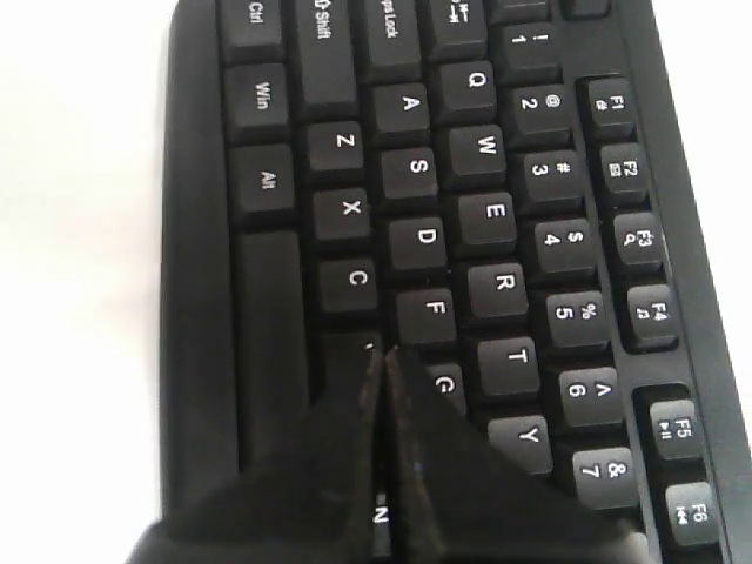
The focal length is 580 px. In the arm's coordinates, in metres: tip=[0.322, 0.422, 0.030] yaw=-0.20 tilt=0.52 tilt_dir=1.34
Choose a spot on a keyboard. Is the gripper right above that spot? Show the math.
Keyboard: pixel (448, 179)
Going straight down, the gripper lands at: (377, 411)
Error right in the picture: about 0.017 m
Error up in the picture: about 0.061 m
Picture right, in the arm's axes = (cos(yaw), sin(yaw)) = (cos(-0.20), sin(-0.20)) = (0.980, -0.199)
Picture up, in the arm's axes = (-sin(yaw), cos(yaw)) = (0.199, 0.980)
Move = error right * picture right + error up * picture up = 0.017 * (0.980, -0.199) + 0.061 * (0.199, 0.980) = (0.029, 0.056) m
New position = tip + move = (0.322, 0.422) + (0.029, 0.056) = (0.351, 0.478) m
Distance to move = sqrt(0.029^2 + 0.056^2) = 0.063 m
Lined up (within 0.02 m)? 0.063 >= 0.02, so no
